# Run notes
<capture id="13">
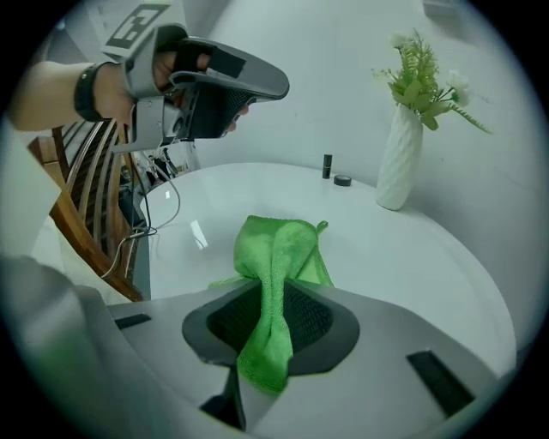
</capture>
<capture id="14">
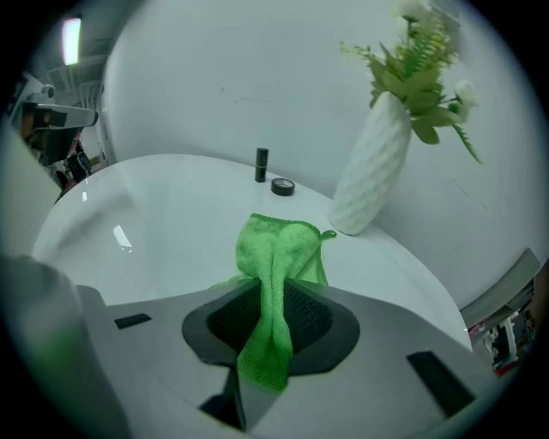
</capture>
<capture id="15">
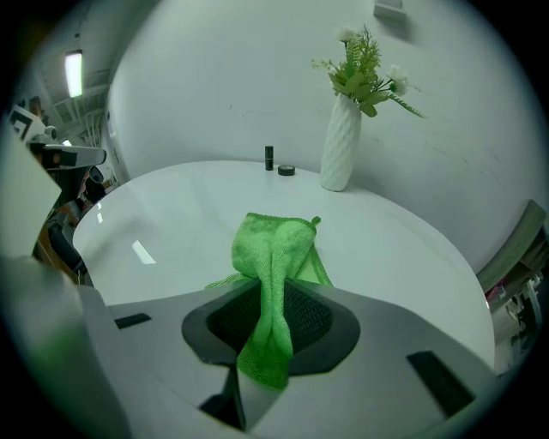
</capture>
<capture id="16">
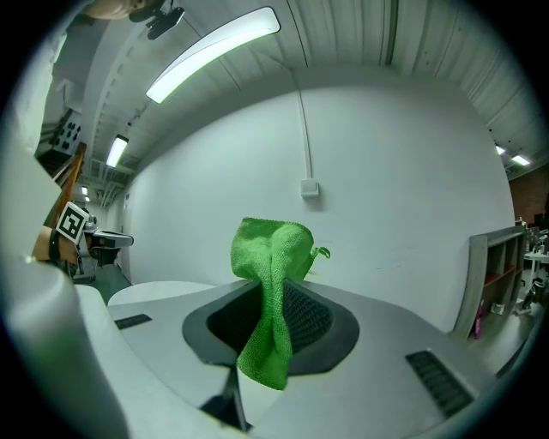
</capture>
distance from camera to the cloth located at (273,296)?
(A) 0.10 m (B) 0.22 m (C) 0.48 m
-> A
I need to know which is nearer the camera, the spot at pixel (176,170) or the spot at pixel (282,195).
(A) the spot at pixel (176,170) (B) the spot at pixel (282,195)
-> B
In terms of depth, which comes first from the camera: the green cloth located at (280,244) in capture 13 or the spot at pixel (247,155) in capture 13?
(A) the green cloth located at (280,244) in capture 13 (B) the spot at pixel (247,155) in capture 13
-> A
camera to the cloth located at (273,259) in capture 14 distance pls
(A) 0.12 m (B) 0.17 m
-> A
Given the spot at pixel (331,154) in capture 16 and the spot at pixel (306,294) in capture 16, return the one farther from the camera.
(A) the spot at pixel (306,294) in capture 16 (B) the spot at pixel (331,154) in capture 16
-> B
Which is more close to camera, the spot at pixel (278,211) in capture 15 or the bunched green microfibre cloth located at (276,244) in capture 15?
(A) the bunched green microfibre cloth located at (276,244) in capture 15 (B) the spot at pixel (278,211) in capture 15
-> A
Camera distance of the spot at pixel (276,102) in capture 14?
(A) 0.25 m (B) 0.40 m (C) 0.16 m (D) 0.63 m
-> A
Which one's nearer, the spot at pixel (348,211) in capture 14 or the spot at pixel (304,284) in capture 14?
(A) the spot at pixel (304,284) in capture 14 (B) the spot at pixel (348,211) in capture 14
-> A
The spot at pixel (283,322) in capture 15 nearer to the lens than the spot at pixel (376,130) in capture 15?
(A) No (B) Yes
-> B
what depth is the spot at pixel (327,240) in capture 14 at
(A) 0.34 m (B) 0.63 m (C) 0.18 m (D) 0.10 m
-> C
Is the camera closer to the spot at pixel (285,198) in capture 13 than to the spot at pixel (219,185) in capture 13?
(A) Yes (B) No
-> A
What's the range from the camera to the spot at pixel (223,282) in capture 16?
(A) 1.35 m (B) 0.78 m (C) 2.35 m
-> B
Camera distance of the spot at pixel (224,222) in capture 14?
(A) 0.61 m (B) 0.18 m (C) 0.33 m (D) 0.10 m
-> B
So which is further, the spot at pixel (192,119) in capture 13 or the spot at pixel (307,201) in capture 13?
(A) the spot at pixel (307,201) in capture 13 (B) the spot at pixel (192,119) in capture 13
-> A
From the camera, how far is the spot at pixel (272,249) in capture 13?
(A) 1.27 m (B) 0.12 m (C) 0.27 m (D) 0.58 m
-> B
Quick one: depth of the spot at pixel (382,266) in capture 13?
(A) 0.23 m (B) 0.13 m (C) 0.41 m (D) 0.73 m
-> B
